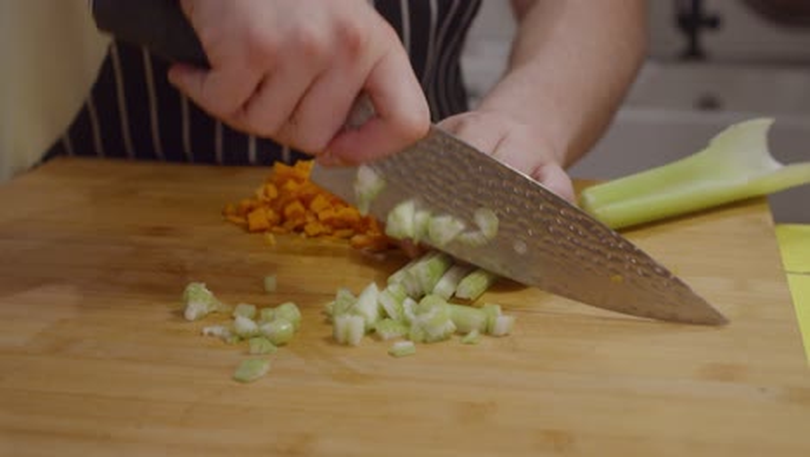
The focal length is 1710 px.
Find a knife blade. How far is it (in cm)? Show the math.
Position in the image: (527, 231)
Opposite edges: (315, 165), (724, 321)
Apparent span = √((724 - 315)² + (321 - 165)²) = 438 px
True span ≈ 20.7 cm
Distance = focal length · true span / apparent span = 1710 · 20.7 / 438 = 80.8 cm
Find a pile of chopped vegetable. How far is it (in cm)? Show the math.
Position in the image: (419, 307)
Opposite edges: (327, 317), (513, 317)
Apparent span = 513 - 327 = 186 px
True span ≈ 8.5 cm
Distance = focal length · true span / apparent span = 1710 · 8.5 / 186 = 78.1 cm
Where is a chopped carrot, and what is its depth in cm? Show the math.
Position in the image: (303, 210)
Opposite edges: (229, 203), (390, 241)
Apparent span = √((390 - 229)² + (241 - 203)²) = 165 px
True span ≈ 8.9 cm
Distance = focal length · true span / apparent span = 1710 · 8.9 / 165 = 92.2 cm
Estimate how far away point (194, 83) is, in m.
0.769
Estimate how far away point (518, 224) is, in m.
0.814
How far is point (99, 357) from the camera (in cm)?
75.1
